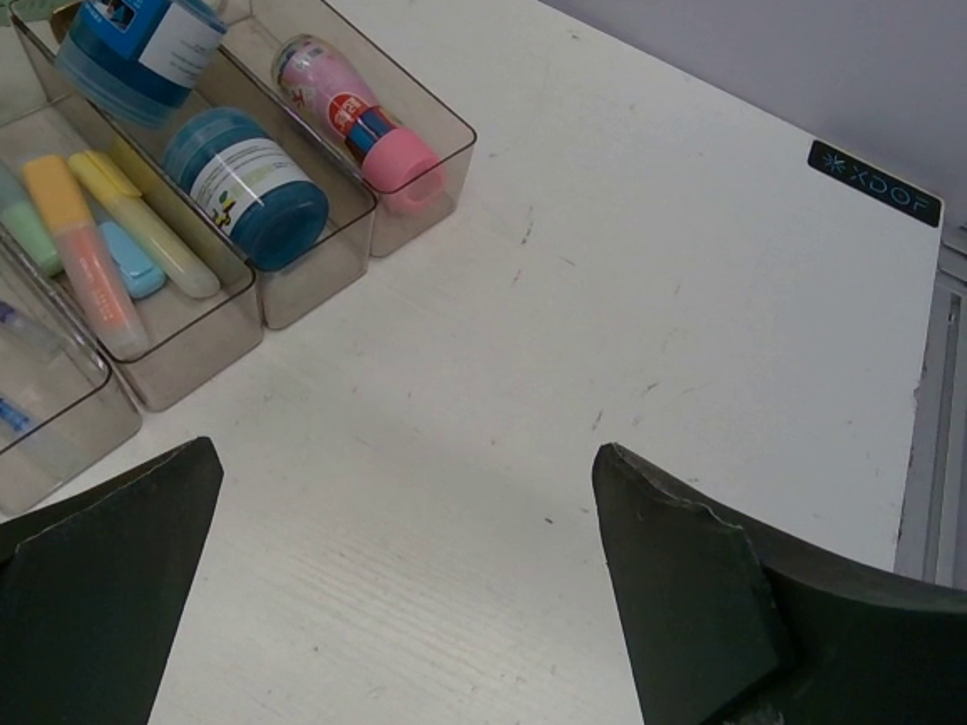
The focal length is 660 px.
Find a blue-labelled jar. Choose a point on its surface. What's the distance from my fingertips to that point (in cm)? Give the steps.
Where the fingertips would meet: at (404, 459), depth ≈ 14.9 cm
Blue-labelled jar: at (221, 158), depth ≈ 33.9 cm
Forward = object depth - fingertip depth = 33.9 - 14.9 = 19.0 cm
Right of the fingertips ≈ -10.3 cm
Down from the fingertips ≈ -13.5 cm
Distance = √(forward² + right² + down²) = √(19.0² + (-10.3)² + (-13.5)²) = 25.5 cm
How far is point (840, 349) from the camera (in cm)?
43.2
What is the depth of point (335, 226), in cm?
39.6
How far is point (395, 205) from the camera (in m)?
0.370
